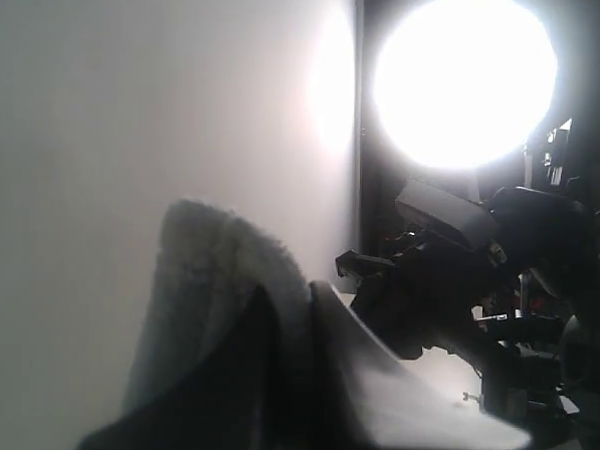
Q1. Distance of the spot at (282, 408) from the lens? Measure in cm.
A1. 10.8cm

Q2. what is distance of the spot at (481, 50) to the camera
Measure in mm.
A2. 2273mm

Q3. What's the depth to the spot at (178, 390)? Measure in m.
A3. 0.070m

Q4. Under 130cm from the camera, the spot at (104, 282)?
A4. Yes

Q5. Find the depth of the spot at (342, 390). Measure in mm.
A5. 71mm

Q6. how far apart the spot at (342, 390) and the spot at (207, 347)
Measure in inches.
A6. 2.5in

